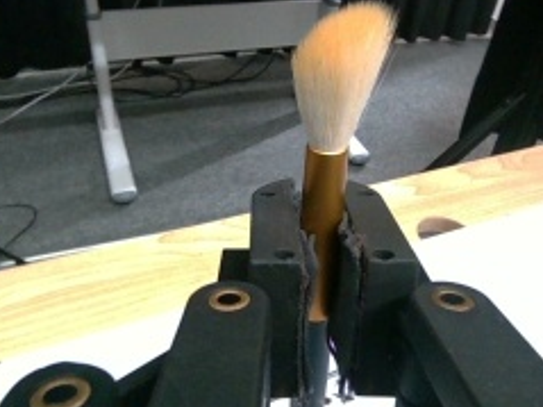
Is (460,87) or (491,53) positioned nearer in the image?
(491,53)

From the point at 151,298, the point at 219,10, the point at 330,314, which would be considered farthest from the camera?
the point at 219,10

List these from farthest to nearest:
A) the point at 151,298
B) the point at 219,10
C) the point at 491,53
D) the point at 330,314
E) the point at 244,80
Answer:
1. the point at 244,80
2. the point at 219,10
3. the point at 491,53
4. the point at 151,298
5. the point at 330,314

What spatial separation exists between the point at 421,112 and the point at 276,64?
653 millimetres

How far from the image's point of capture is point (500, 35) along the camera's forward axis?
127.8 cm

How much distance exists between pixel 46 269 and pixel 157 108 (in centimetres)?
148.5

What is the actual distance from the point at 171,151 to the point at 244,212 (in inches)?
14.68

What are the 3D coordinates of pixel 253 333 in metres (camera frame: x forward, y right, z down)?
(0.065, -0.002, 0.017)

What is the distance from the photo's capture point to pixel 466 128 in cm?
145.8

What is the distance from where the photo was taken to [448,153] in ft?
4.706

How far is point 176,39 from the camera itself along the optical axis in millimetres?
1523

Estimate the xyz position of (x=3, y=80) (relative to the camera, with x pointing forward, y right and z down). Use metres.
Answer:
(1.870, -1.027, -0.470)

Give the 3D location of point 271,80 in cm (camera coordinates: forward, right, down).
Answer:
(201.3, -0.1, -49.9)

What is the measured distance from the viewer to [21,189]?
139.1 centimetres

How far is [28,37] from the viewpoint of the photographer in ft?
5.944

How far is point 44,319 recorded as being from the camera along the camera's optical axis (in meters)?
0.335

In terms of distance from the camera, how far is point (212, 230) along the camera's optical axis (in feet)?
1.368

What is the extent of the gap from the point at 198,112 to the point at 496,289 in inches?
60.14

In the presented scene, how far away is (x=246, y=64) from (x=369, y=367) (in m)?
2.125

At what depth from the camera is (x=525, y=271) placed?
0.374m

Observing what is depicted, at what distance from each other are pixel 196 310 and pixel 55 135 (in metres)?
1.703

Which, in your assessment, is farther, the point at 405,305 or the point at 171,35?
the point at 171,35

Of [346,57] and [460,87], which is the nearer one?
[346,57]
